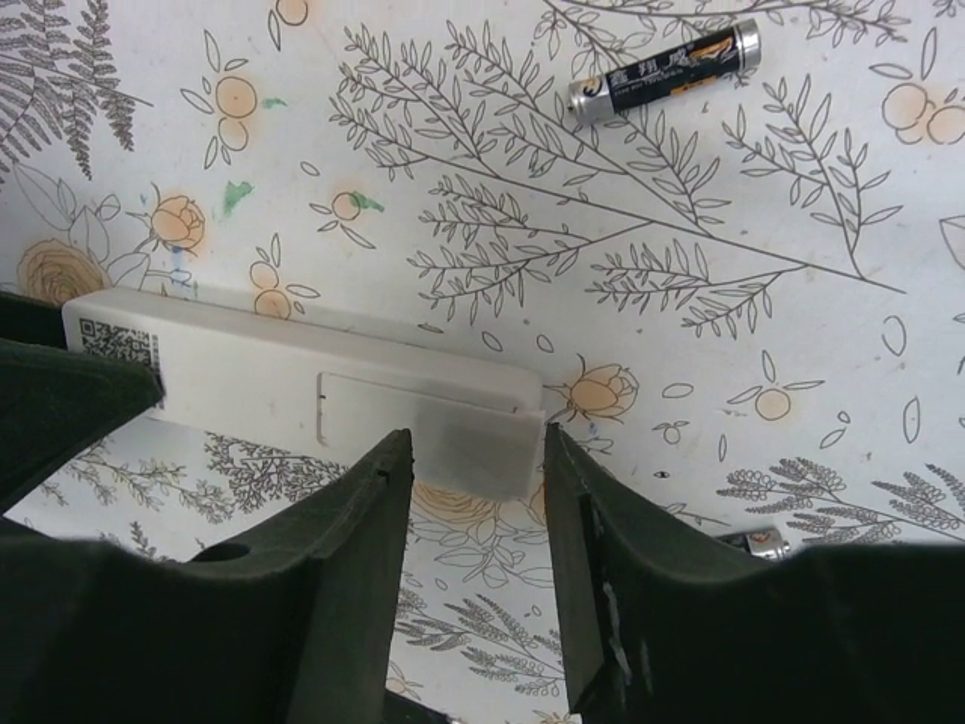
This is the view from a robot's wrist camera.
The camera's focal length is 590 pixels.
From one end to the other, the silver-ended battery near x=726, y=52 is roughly 0.04 m.
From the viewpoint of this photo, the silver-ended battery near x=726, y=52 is 0.13 m away.
